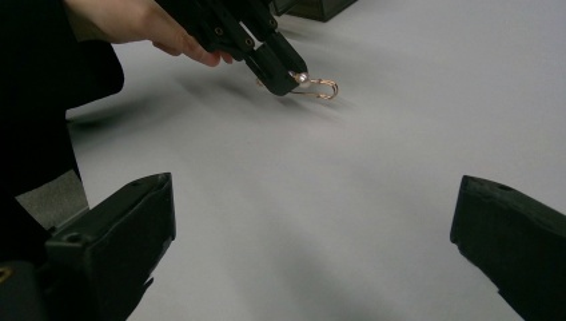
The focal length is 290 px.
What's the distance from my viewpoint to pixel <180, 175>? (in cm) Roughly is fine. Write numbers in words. twenty-three centimetres
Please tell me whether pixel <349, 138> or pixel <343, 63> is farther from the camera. pixel <343, 63>
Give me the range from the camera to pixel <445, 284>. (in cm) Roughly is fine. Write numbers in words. thirteen centimetres
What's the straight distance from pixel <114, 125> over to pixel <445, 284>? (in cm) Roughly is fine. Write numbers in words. thirty-three centimetres
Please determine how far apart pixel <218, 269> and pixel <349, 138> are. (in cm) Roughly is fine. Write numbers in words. twelve centimetres
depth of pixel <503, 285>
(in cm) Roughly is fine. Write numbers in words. seven centimetres
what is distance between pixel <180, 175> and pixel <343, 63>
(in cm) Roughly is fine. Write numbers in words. seventeen centimetres
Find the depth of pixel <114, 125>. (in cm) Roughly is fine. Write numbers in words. thirty-one centimetres
